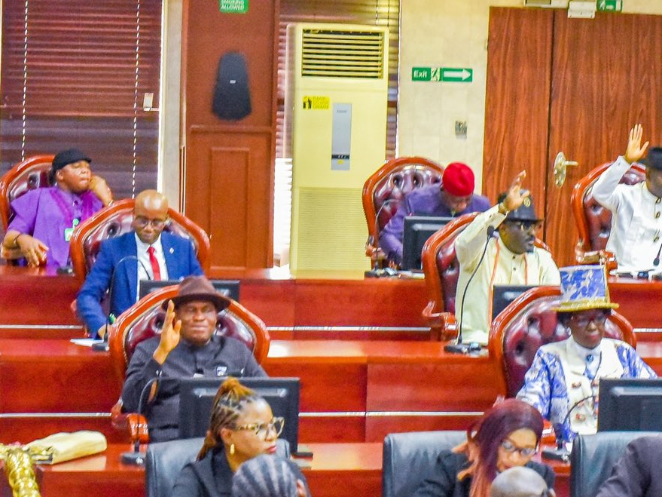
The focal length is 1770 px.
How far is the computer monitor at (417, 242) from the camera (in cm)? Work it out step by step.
Edges: (419, 215), (419, 270)
Real span ~ 28.8 cm
Span in the image = 270 - 215 = 55 px
Depth = focal length * real span / span in the image = 1770 * 28.8 / 55 = 926.8 cm
